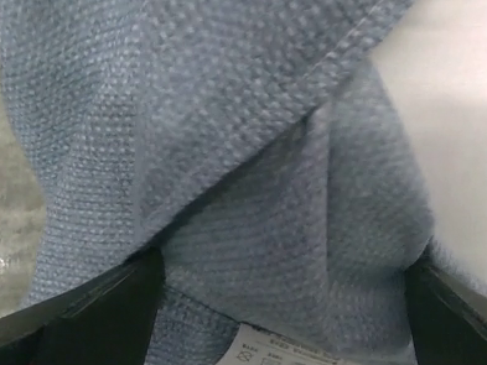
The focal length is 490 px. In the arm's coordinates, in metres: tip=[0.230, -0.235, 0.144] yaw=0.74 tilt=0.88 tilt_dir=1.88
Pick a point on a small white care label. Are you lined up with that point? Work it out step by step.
Small white care label: at (289, 364)
Spot straight below the gripper: (282, 266)
Error right in the picture ≈ 0.006 m
Error up in the picture ≈ -0.035 m
Picture right, in the arm's axes = (cos(yaw), sin(yaw)) = (cos(0.74), sin(0.74)) = (0.738, 0.674)
Picture up, in the arm's axes = (-sin(yaw), cos(yaw)) = (-0.674, 0.738)
Move = error right × picture right + error up × picture up = 0.006 × (0.738, 0.674) + (-0.035) × (-0.674, 0.738) = (0.028, -0.022) m
Goal = tip + move = (0.230, -0.235) + (0.028, -0.022) = (0.258, -0.257) m
Length of the move = √(0.028² + (-0.022)²) = 0.036 m
Lined up (within 0.02 m)? 0.036 ≥ 0.02, so no
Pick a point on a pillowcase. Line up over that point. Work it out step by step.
Pillowcase: at (278, 231)
Spot straight below the gripper: (282, 266)
Error right in the picture ≈ -0.011 m
Error up in the picture ≈ 0.014 m
Picture right, in the arm's axes = (cos(yaw), sin(yaw)) = (cos(0.74), sin(0.74)) = (0.738, 0.674)
Picture up, in the arm's axes = (-sin(yaw), cos(yaw)) = (-0.674, 0.738)
Move = error right × picture right + error up × picture up = -0.011 × (0.738, 0.674) + 0.014 × (-0.674, 0.738) = (-0.018, 0.003) m
Goal = tip + move = (0.230, -0.235) + (-0.018, 0.003) = (0.212, -0.232) m
Length of the move = √((-0.018)² + 0.003²) = 0.018 m
Lined up before the move (within 0.02 m)? 0.018 < 0.02, so yes
